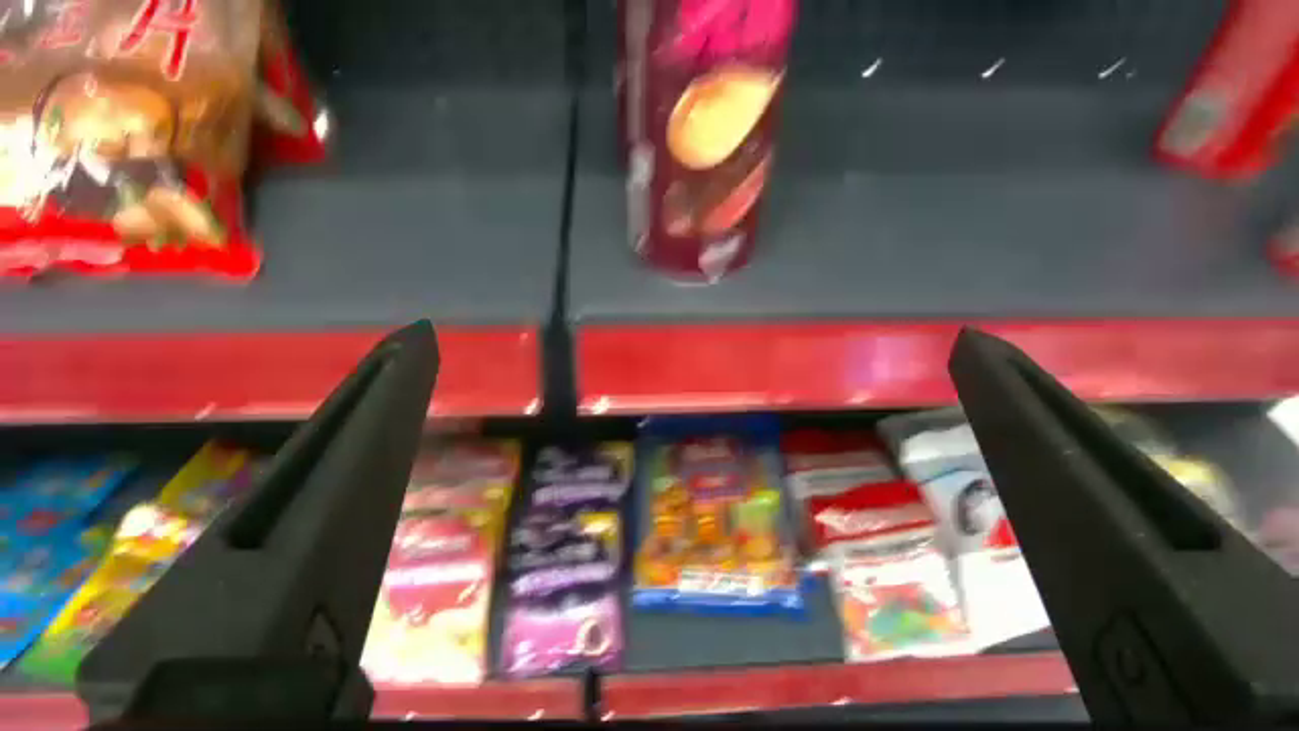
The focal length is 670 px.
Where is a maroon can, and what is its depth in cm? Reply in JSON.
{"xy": [705, 47], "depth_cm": 25.2}
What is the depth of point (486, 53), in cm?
49.1
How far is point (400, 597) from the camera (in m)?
0.599
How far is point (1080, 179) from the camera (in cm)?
41.2
